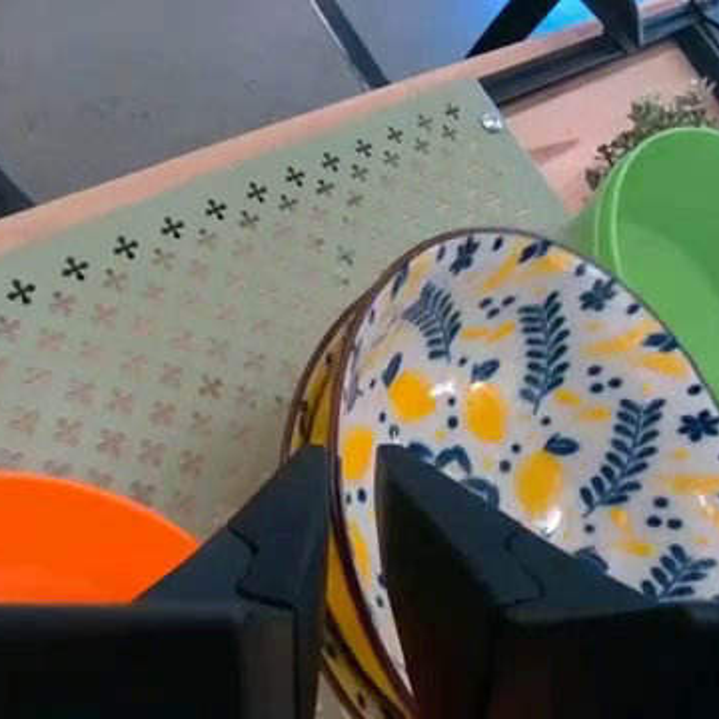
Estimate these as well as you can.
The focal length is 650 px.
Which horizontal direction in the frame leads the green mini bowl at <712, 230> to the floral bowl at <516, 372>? left
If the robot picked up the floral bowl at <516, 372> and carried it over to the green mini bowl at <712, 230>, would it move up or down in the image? up
